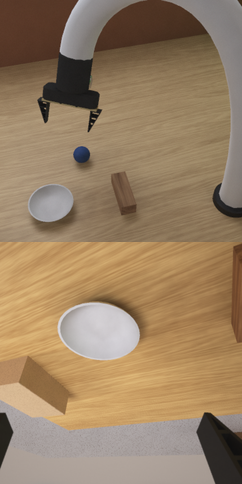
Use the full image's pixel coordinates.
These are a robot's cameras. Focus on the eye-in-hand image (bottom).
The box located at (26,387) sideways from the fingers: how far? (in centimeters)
Left 12.4 cm

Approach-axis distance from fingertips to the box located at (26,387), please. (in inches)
7.6 in

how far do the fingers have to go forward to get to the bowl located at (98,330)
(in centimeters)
19.5 cm

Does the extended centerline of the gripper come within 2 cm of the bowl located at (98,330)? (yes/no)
No

